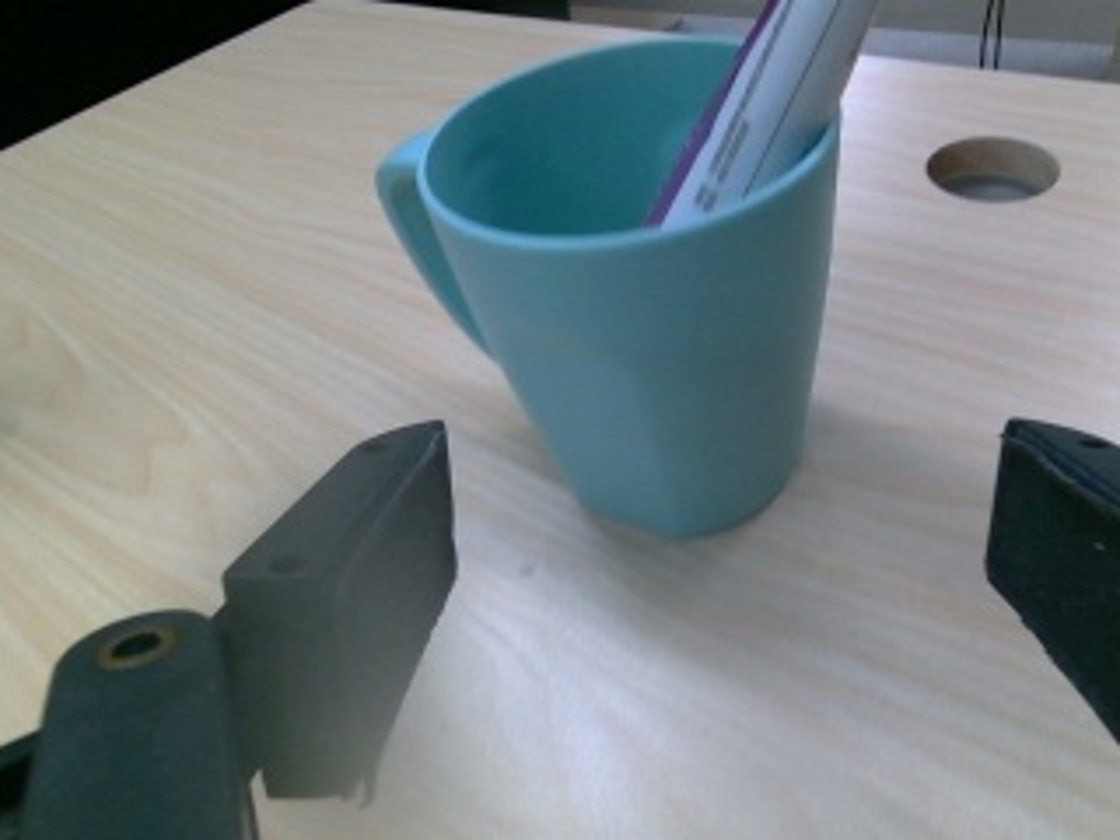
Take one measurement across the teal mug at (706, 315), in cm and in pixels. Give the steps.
Actual span ≈ 11.7 cm
Edge pixels: (536, 68), (800, 451)
Span in the image = sqrt((800 - 536)^2 + (451 - 68)^2) = 465 px
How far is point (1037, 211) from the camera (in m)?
0.281
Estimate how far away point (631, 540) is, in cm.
20.7
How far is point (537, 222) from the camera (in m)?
0.199
